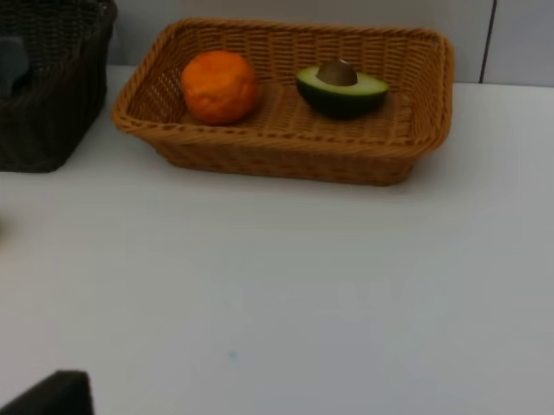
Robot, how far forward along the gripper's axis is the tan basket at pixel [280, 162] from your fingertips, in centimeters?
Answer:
42.5
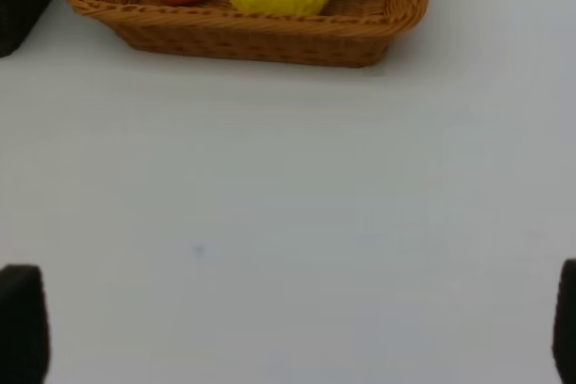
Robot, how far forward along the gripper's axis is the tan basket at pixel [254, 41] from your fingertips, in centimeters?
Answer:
42.2
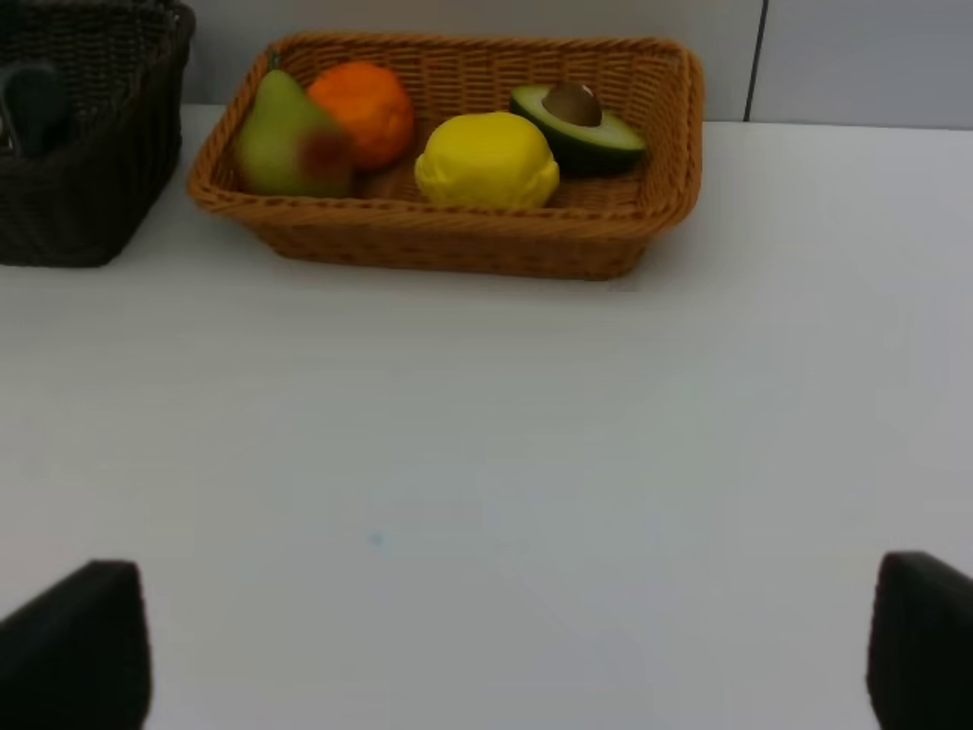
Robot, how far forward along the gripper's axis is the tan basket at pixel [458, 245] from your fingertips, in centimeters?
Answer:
42.3
